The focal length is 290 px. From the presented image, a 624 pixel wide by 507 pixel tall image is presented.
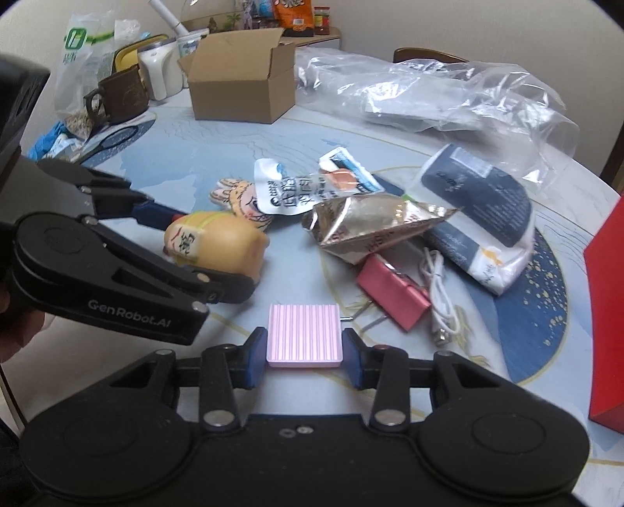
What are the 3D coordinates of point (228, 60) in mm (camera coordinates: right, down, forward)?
(-109, -287, 319)

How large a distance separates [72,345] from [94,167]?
0.306m

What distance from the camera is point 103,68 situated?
1.245 feet

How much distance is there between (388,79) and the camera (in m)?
0.345

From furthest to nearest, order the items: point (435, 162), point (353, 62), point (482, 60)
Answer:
point (482, 60) → point (353, 62) → point (435, 162)

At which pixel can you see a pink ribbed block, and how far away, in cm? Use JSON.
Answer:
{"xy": [302, 335], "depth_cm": 15.2}

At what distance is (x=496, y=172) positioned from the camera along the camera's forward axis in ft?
0.584

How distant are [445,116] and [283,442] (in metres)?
0.384

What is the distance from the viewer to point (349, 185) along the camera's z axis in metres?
0.262

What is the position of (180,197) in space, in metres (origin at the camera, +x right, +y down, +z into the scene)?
(-0.129, -0.071, 0.272)

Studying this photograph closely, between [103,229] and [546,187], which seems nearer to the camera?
[103,229]

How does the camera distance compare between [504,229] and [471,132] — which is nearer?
[504,229]

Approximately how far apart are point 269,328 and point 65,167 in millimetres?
168

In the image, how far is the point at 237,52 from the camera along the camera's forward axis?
313 mm

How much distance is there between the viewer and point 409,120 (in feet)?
1.085

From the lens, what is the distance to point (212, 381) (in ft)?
0.236

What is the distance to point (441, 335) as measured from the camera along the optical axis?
16.2 cm

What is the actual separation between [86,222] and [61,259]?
0.039m
